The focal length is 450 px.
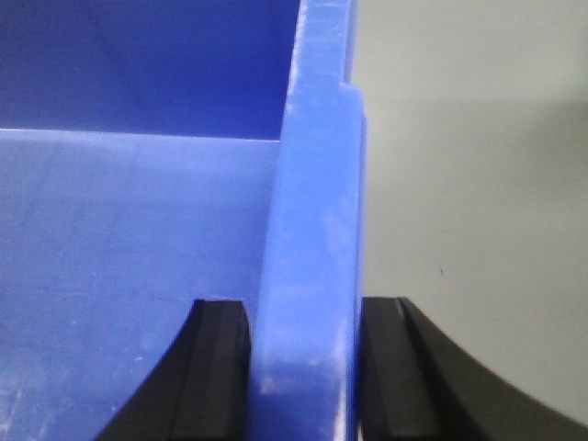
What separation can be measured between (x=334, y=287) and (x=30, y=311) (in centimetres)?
25.7

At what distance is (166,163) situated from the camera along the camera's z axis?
32.6 cm

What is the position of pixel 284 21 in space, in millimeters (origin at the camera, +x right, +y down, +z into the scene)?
(-5, -94, 233)

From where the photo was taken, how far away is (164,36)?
243 millimetres

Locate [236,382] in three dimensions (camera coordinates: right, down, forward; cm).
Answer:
(-1.0, 3.3, 8.4)

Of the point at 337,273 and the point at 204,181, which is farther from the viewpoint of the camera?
the point at 204,181

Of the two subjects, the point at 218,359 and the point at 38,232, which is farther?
the point at 38,232

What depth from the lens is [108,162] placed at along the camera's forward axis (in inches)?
13.04

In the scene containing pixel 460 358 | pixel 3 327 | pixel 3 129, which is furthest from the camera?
pixel 3 129

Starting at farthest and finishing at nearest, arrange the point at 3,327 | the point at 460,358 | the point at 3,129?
the point at 3,129
the point at 3,327
the point at 460,358

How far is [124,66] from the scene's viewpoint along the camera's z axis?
0.877ft

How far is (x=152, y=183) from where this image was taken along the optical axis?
31.8 cm

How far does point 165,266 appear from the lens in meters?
0.287

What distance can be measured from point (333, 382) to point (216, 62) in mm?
206

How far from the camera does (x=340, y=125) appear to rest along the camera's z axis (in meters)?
0.118

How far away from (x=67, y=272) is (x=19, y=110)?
0.411 feet

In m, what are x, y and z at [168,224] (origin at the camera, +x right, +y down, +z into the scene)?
(-0.082, 0.013, 0.300)

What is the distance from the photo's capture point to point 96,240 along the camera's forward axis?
0.300 metres

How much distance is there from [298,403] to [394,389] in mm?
19

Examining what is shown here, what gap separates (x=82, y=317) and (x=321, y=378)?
0.766 ft

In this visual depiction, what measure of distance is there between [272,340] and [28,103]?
0.989 feet

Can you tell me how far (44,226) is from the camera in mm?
310

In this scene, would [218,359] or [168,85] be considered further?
[168,85]
